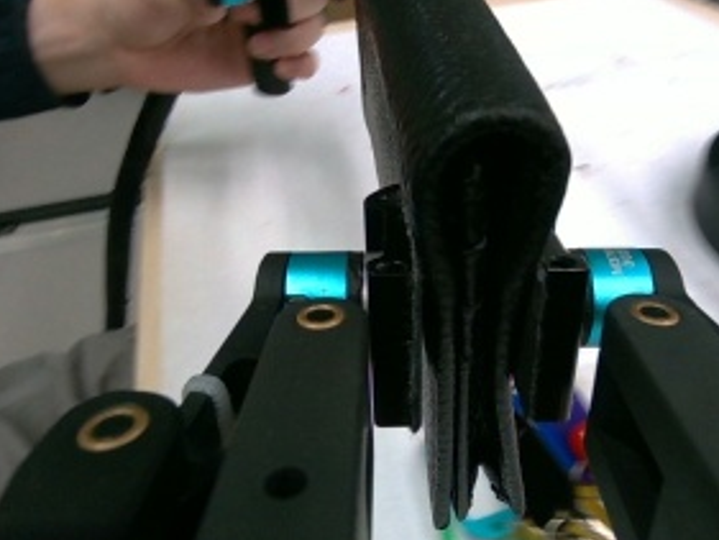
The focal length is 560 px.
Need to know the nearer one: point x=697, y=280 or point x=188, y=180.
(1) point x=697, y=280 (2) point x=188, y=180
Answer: (1) point x=697, y=280
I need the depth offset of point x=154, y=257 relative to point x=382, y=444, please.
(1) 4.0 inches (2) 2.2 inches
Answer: (1) 4.0 inches
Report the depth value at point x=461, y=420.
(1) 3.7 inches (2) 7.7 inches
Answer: (1) 3.7 inches
